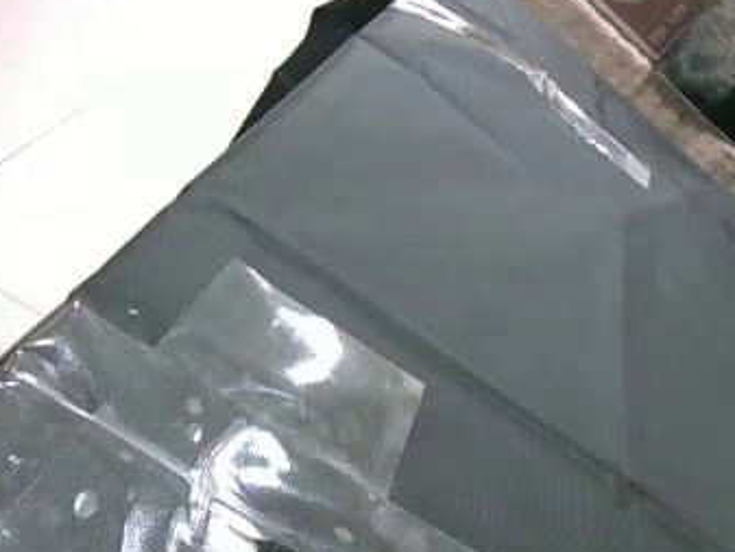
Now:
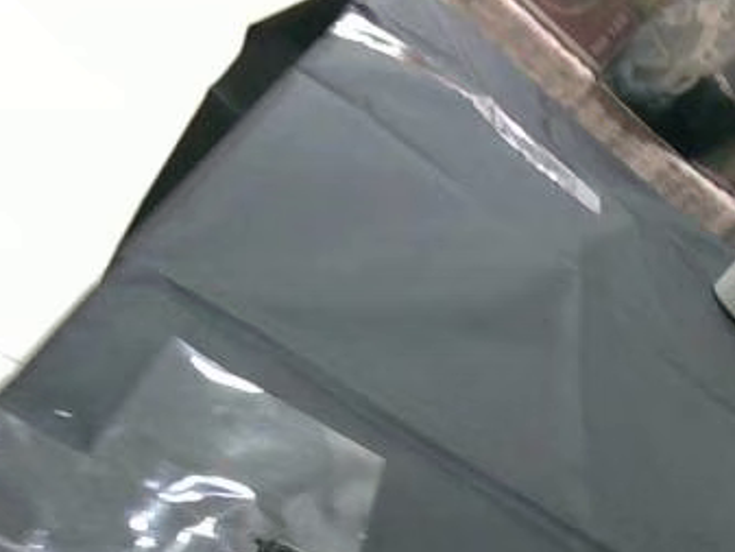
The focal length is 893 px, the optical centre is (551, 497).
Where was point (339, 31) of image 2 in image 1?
[399, 5]
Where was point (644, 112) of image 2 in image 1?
[701, 101]
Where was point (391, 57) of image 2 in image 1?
[448, 30]
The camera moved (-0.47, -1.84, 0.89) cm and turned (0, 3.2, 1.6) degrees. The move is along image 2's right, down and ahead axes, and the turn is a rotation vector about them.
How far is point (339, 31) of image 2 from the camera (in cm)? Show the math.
Same point in image 1: (399, 5)
Lens distortion: small
With the camera's turn undone = (399, 5) rotated by (0, -3.2, -1.6) degrees = (333, 4)
Shift in y = 4 - 31 = -27 px
Pixels from centre = 4 - 497 = -493 px
Depth = (focal length * move down - pixels from centre * move ahead) / shift = (893 * (-1.84) - (-493) * 0.89) / (-27) = (-1643.12 - (-438.77)) / (-27) = -1204.35 / (-27) = 44.6 cm
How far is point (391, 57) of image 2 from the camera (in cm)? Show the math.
Same point in image 1: (448, 30)
Lens distortion: small
With the camera's turn undone = (448, 30) rotated by (0, -3.2, -1.6) degrees = (384, 30)
Shift in y = 30 - 57 = -27 px
Pixels from centre = 30 - 497 = -467 px
Depth = (focal length * move down - pixels from centre * move ahead) / shift = (893 * (-1.84) - (-467) * 0.89) / (-27) = (-1643.12 - (-415.63)) / (-27) = -1227.49 / (-27) = 45.5 cm
